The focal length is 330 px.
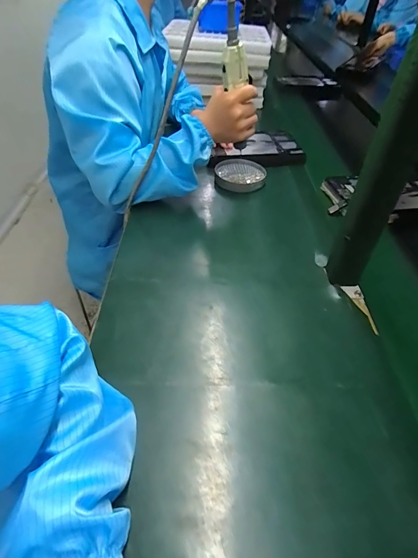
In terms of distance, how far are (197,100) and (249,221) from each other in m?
0.442

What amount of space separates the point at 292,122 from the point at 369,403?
44.87 inches

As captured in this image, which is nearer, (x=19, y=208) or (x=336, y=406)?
(x=336, y=406)

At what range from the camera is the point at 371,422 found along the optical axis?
36.7 centimetres

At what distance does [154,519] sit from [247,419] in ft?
0.433

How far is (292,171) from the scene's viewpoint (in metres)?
0.764

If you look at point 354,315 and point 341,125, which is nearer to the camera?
point 354,315

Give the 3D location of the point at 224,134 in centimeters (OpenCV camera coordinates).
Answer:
(2.8, -26.0, 59.1)

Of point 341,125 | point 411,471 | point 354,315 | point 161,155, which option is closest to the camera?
point 411,471

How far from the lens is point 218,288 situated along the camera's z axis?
0.501 m

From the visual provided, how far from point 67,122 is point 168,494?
57.5cm

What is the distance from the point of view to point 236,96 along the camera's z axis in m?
0.556

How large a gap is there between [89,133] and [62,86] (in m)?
0.080

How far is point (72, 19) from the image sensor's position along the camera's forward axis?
0.538m

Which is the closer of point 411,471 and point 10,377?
point 10,377

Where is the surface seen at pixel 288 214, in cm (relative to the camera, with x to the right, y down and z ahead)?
(16.4, -13.3, 68.2)

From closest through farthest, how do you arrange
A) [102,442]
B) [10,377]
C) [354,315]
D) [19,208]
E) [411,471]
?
1. [10,377]
2. [102,442]
3. [411,471]
4. [354,315]
5. [19,208]

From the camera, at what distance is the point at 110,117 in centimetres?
55.8

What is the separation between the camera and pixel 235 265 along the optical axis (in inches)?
21.29

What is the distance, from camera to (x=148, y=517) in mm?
300

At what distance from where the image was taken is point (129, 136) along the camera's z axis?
58.2 cm

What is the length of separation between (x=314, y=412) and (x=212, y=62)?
1019 millimetres

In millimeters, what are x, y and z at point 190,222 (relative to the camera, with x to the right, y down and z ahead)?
(-35, -109, 631)
